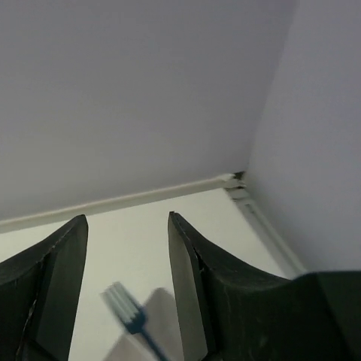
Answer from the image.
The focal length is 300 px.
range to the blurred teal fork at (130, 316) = 25.3 centimeters
